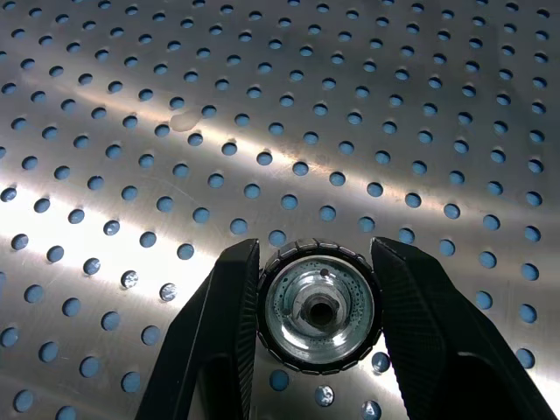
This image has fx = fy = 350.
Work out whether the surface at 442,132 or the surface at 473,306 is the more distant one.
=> the surface at 442,132
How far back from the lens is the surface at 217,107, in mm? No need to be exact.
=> 178 mm
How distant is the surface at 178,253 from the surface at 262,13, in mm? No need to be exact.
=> 151 mm
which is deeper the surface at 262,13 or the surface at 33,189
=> the surface at 262,13
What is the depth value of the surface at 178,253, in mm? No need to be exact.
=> 147 mm
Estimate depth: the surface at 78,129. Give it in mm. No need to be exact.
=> 168 mm
